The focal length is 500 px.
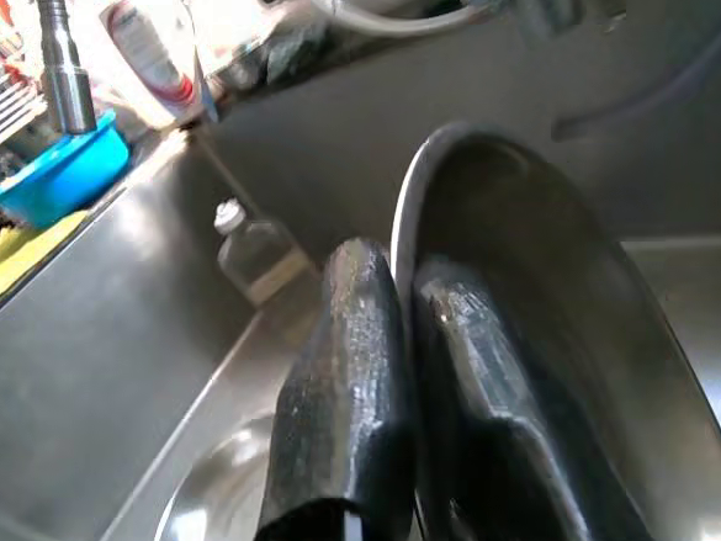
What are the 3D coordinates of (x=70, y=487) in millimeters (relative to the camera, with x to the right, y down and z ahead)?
(-267, 200, 448)

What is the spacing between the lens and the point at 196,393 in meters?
0.534

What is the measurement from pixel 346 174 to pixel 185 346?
0.823ft

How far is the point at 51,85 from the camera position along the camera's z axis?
25.6 centimetres

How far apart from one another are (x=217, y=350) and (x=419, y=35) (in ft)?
1.257

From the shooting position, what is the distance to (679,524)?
7.01 inches

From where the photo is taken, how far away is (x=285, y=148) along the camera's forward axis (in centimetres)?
50.3

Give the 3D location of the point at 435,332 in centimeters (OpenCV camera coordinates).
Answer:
(1.1, 0.9, 7.1)

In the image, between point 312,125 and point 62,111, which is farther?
point 312,125

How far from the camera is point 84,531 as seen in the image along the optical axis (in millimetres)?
454

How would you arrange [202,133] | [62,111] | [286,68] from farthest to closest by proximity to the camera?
1. [202,133]
2. [286,68]
3. [62,111]

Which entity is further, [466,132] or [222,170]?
[222,170]

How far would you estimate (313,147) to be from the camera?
48.2 cm

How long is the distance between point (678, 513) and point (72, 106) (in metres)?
0.330

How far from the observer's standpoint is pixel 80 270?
462 millimetres

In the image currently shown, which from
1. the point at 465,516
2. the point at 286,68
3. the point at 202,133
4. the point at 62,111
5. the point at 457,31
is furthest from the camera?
the point at 202,133

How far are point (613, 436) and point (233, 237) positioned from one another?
0.380 metres

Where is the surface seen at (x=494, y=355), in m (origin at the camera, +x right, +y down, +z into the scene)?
(0.017, 0.011, 0.064)

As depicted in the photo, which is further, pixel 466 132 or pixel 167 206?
pixel 167 206

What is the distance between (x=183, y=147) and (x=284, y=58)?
180mm

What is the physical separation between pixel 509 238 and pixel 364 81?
26.4 cm

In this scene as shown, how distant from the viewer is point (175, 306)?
0.522 metres

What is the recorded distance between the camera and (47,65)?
25.5cm
